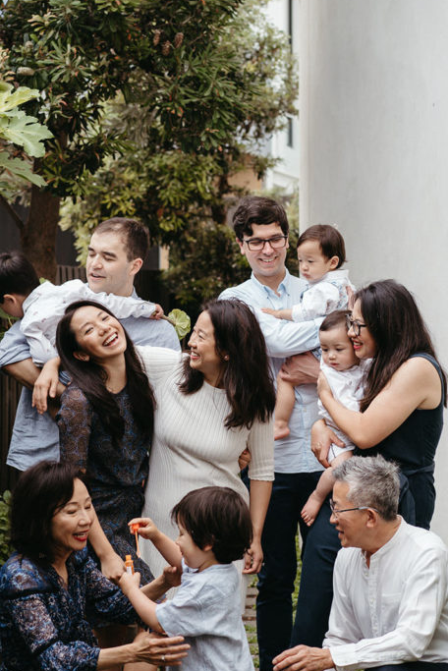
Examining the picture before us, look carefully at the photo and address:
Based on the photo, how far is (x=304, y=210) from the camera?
10.9 meters

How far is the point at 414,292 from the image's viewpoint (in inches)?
275

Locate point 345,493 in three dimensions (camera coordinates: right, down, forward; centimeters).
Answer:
(42, 55, 382)

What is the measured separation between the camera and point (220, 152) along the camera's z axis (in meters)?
14.8

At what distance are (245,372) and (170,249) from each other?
11.7m

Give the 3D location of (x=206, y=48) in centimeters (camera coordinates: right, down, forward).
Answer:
(-14, -228, 892)

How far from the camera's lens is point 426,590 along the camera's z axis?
381 cm

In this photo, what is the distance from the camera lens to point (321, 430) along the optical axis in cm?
455

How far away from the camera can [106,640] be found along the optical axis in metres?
4.32

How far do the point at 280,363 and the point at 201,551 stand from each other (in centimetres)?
161

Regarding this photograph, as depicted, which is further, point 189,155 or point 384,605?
point 189,155

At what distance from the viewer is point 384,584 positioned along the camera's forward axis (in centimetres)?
393

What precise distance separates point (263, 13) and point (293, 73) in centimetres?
184

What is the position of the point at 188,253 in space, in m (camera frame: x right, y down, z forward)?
(-0.51, -1.15, 15.61)

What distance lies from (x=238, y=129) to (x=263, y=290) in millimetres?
11776

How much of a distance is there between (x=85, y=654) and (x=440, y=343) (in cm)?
358

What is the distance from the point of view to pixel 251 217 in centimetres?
476

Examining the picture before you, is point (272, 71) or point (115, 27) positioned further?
point (272, 71)

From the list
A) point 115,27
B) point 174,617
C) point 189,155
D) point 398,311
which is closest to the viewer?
point 174,617

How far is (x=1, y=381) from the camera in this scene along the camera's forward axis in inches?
281

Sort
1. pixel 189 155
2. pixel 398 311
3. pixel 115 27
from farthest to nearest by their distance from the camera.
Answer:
pixel 189 155, pixel 115 27, pixel 398 311

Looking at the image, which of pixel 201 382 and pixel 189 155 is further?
pixel 189 155

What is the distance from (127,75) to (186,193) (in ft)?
19.3
